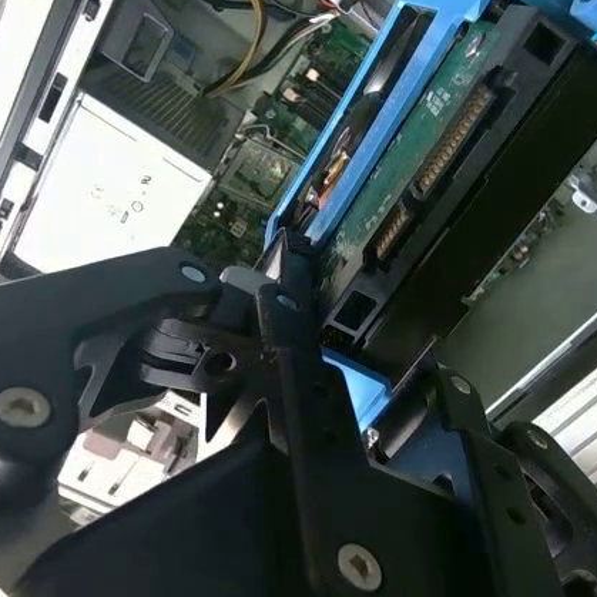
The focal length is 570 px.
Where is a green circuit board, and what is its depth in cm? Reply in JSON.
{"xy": [446, 93], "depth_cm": 11.4}
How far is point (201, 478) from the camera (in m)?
0.074
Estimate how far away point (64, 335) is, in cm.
8.1
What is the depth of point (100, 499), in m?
0.695
